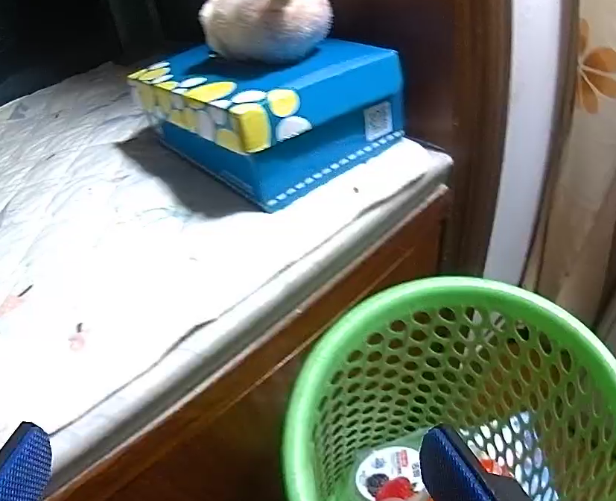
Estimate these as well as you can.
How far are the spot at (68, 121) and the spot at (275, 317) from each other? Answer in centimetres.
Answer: About 51.6cm.
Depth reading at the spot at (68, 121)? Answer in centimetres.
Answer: Roughly 61.0cm from the viewpoint.
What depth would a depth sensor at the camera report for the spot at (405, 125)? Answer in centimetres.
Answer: The spot at (405, 125) sits about 41.4cm away.
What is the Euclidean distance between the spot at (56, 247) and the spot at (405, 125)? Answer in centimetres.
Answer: I'd say 33.3cm.
